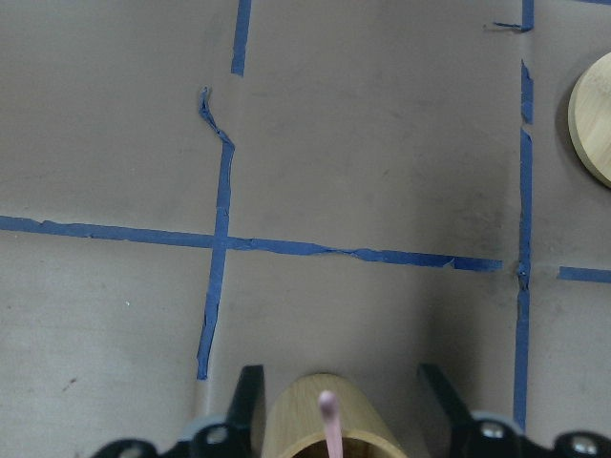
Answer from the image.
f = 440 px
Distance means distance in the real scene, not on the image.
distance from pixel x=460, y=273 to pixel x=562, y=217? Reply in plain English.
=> A string stretched from pixel x=460, y=273 to pixel x=562, y=217 would measure 9.6cm.
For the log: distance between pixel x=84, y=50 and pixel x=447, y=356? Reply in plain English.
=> A straight line from pixel x=84, y=50 to pixel x=447, y=356 would be 36.8cm long.
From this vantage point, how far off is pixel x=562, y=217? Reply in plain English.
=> The depth of pixel x=562, y=217 is 35.0cm.
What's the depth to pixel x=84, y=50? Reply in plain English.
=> In this image, the depth of pixel x=84, y=50 is roughly 34.6cm.
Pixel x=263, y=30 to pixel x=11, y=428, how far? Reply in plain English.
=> Measured in 3D, the distance from pixel x=263, y=30 to pixel x=11, y=428 is 35.3cm.
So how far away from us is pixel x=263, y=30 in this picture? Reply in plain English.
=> The picture puts pixel x=263, y=30 at a depth of 35.5cm.
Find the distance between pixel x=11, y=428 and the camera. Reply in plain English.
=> From the viewpoint of this photo, pixel x=11, y=428 is 31.1cm away.
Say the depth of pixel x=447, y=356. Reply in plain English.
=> Pixel x=447, y=356 lies at roughly 33.3cm from the camera.
